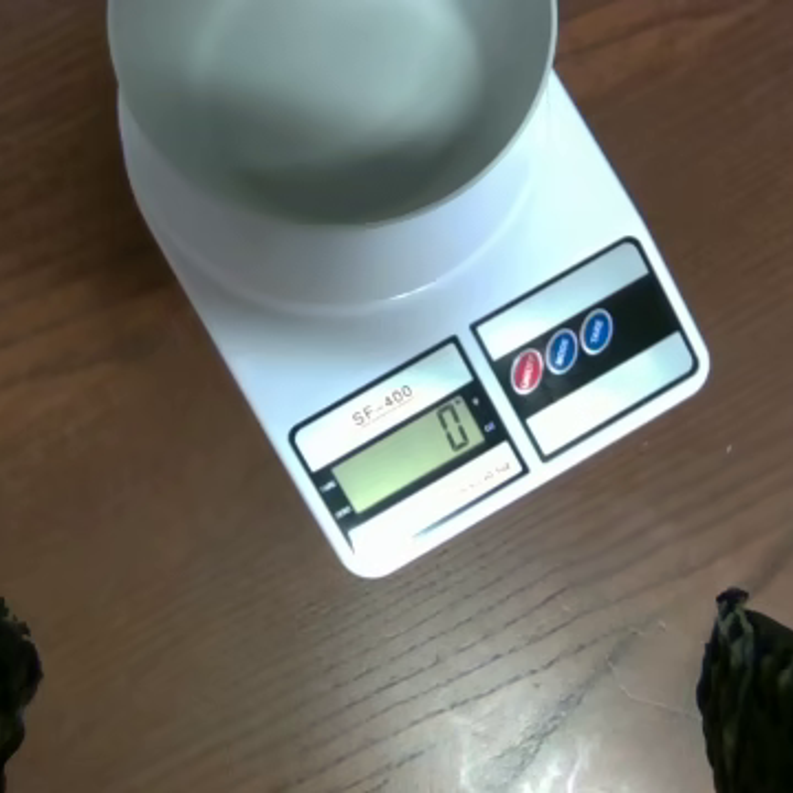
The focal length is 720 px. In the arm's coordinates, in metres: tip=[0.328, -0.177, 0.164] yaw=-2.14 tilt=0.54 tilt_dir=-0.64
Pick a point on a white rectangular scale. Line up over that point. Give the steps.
White rectangular scale: at (320, 368)
Spot straight below the gripper: (348, 531)
Offset right in the picture: about -0.010 m
Offset up in the picture: about 0.055 m
Picture right, in the arm's axes = (cos(yaw), sin(yaw)) = (cos(-2.14), sin(-2.14)) = (-0.539, -0.842)
Picture up, in the arm's axes = (-sin(yaw), cos(yaw)) = (0.842, -0.539)
Move = offset right * picture right + offset up * picture up = -0.010 * (-0.539, -0.842) + 0.055 * (0.842, -0.539) = (0.052, -0.021) m
New position = tip + move = (0.328, -0.177) + (0.052, -0.021) = (0.380, -0.198) m
Distance to move = sqrt(0.052^2 + (-0.021)^2) = 0.056 m
Lined up before the move (within 0.02 m)? 0.056 >= 0.02, so no
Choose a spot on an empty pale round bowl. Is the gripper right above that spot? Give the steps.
Empty pale round bowl: at (320, 133)
Spot straight below the gripper: (348, 531)
Offset right in the picture: about -0.011 m
Offset up in the picture: about 0.128 m
Picture right, in the arm's axes = (cos(yaw), sin(yaw)) = (cos(-2.14), sin(-2.14)) = (-0.539, -0.842)
Picture up, in the arm's axes = (-sin(yaw), cos(yaw)) = (0.842, -0.539)
Move = offset right * picture right + offset up * picture up = -0.011 * (-0.539, -0.842) + 0.128 * (0.842, -0.539) = (0.114, -0.060) m
New position = tip + move = (0.328, -0.177) + (0.114, -0.060) = (0.442, -0.237) m
Distance to move = sqrt(0.114^2 + (-0.060)^2) = 0.129 m
Lined up (within 0.02 m)? 0.129 >= 0.02, so no
